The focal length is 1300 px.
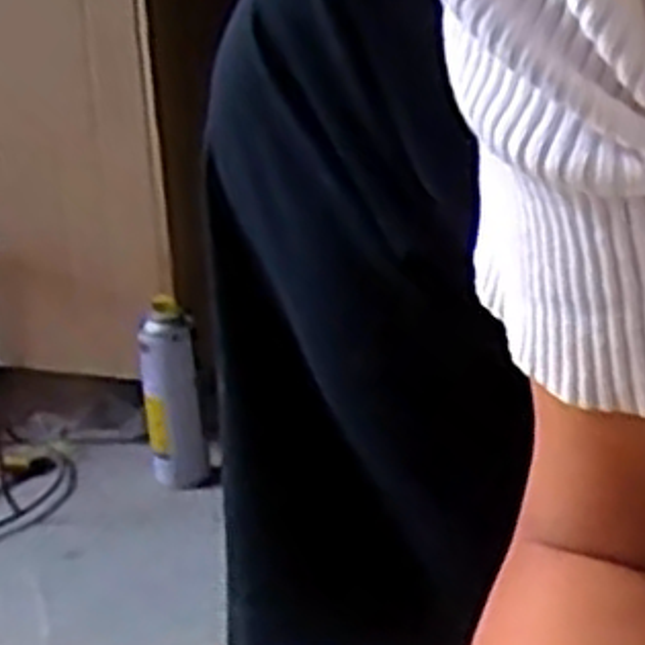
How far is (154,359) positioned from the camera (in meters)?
1.15

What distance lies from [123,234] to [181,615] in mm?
573

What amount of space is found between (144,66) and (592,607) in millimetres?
876

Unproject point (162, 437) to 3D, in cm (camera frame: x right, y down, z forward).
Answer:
(-14.5, 10.4, 118.3)

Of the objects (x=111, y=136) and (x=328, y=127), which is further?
(x=111, y=136)

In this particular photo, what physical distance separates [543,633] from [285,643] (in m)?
0.17

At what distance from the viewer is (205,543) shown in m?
1.06

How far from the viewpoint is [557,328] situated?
0.30 metres

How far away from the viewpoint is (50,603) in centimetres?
100.0

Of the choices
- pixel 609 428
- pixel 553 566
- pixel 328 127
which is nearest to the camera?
pixel 609 428

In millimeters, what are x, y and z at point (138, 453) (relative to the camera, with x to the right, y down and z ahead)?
(-178, 127, 1264)

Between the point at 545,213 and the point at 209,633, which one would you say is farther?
the point at 209,633

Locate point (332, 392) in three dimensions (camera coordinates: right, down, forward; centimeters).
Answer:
(0.4, 2.6, 47.5)

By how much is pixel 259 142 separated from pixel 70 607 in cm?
63.5

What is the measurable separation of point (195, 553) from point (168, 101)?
393 mm

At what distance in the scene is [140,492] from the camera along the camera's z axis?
1.17 metres

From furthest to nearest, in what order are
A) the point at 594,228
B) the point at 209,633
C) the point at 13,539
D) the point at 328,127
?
the point at 13,539 → the point at 209,633 → the point at 328,127 → the point at 594,228

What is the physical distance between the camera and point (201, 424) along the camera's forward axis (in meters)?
1.19

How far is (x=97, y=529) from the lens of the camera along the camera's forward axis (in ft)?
3.67

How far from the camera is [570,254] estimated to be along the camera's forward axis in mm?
280

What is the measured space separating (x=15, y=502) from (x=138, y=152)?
1.076 feet

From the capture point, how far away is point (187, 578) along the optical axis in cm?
101.5
